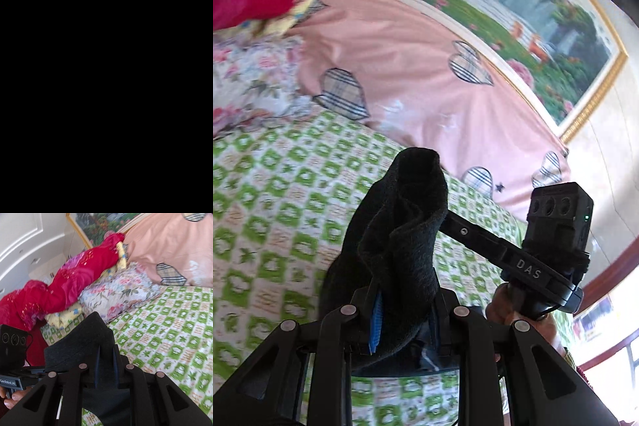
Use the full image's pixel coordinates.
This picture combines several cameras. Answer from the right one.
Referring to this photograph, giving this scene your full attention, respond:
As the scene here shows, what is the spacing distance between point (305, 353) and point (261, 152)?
0.368m

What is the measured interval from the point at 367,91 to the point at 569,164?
103.6 cm

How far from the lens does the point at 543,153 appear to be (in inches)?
29.69

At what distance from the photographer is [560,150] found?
2.699 feet

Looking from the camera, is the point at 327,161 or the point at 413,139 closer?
the point at 327,161

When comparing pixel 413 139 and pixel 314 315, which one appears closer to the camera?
pixel 314 315

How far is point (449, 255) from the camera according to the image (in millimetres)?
481

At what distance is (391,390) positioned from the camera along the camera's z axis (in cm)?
18.3

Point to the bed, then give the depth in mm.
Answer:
(245, 213), 204 mm

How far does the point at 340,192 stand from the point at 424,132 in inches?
12.90

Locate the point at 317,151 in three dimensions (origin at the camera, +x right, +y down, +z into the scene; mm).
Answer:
(-228, -135, 375)

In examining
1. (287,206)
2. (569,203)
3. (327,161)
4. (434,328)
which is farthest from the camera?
(327,161)

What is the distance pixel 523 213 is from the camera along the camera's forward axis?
0.884 meters

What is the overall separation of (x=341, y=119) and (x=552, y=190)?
20.40 inches

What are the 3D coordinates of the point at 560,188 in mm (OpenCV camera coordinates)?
(128, -24, 160)

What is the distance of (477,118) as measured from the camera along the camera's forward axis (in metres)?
0.571

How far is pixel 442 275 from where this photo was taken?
40.4 cm

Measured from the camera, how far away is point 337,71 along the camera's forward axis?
1.351 feet
